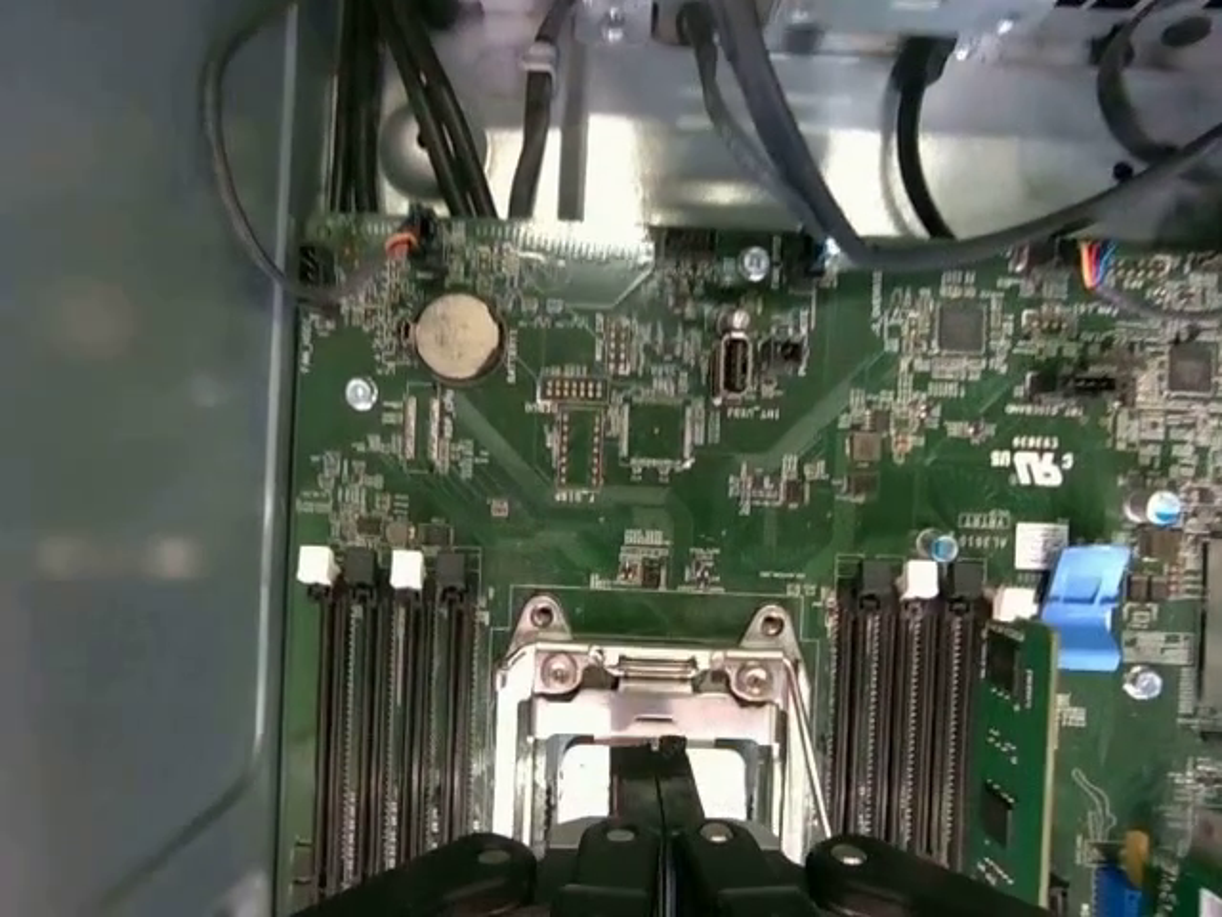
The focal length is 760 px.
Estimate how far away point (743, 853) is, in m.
0.103
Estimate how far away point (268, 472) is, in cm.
17.7
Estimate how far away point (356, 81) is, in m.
0.199
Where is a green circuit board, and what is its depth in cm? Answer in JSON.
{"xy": [680, 434], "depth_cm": 18.5}
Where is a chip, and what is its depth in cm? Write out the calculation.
Location: (961, 323)
Opposite edges: (960, 304), (960, 352)
Size in the image = 352 − 304 = 48 px
Actual size ≈ 1.2 cm
Distance from the camera = focal length × actual size / size in the image = 760 × 1.2 / 48 = 19.0 cm
